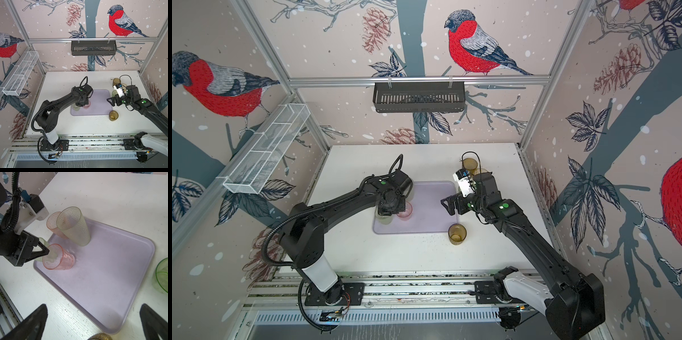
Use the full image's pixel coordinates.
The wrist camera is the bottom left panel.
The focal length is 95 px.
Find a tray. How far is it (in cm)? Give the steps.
Position in the image: (105, 266)
Opposite edges: (73, 305), (107, 225)
Size in pixels = √((107 − 73)² + (305 − 225)²) = 87 px
Real size ≈ 27.6 cm
Distance from the camera = focal length × real size ÷ size in pixels = 95 × 27.6 ÷ 87 = 30.1 cm
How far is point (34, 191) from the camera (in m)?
0.64
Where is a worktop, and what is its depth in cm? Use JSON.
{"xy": [119, 201], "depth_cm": 39.0}
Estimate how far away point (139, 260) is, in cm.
28.0
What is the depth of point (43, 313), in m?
0.09
